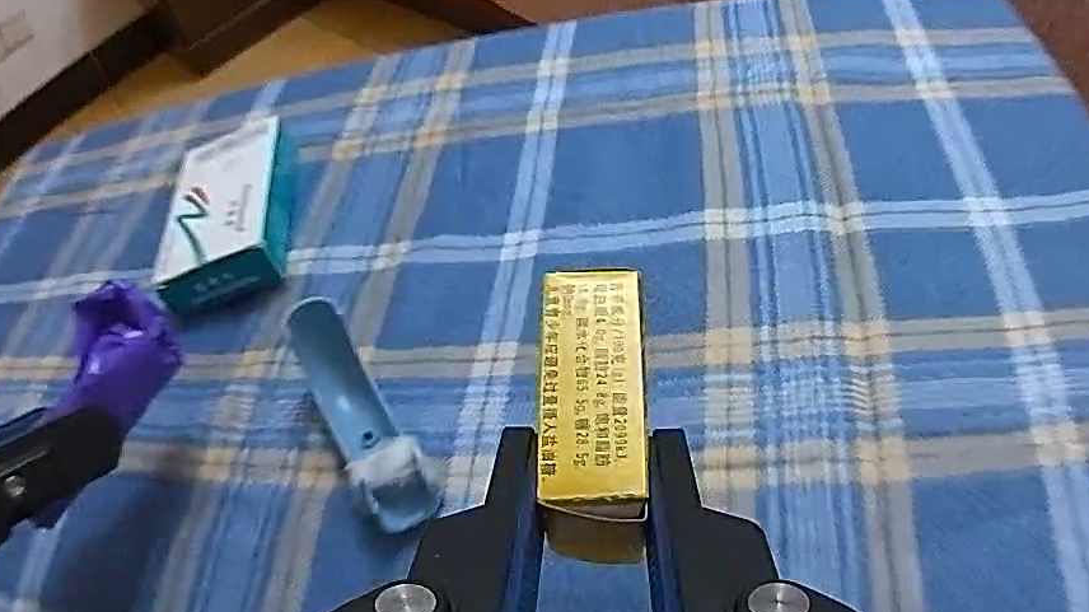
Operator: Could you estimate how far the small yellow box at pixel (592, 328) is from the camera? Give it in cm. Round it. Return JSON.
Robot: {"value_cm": 12}
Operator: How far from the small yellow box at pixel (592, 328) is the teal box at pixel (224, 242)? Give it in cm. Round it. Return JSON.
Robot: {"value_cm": 19}
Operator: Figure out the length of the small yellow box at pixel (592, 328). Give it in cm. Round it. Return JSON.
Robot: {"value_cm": 5}
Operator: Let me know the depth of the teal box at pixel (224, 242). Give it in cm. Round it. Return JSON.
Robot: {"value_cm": 26}
